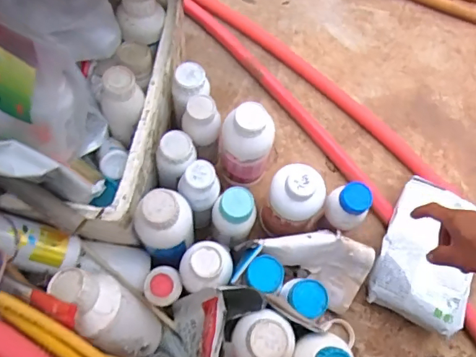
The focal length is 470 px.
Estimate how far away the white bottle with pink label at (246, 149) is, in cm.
83.1
